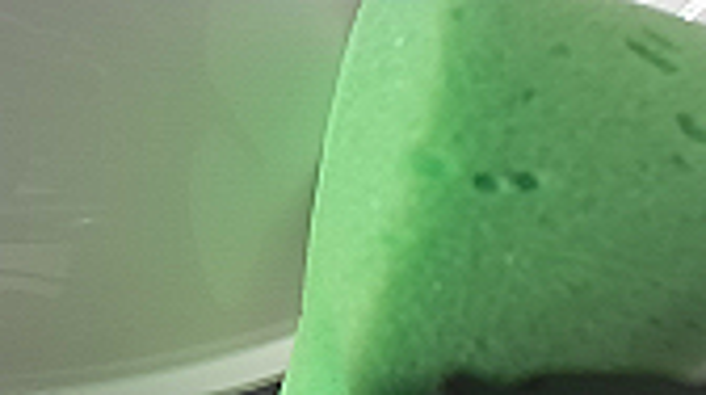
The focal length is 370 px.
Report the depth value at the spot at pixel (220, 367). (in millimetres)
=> I'd say 200 millimetres.
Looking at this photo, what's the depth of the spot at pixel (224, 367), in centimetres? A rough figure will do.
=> Depth: 20 centimetres.
